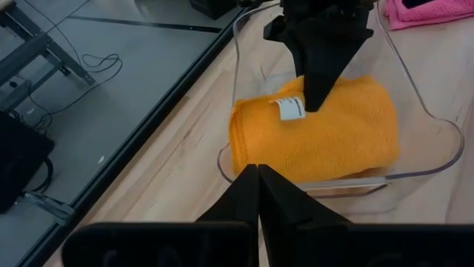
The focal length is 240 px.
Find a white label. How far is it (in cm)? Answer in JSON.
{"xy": [290, 108], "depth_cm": 20.9}
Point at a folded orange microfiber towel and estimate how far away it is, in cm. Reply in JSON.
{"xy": [326, 137], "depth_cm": 21.8}
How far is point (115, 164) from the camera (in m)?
0.365
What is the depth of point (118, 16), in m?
3.141
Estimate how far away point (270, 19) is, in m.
0.489
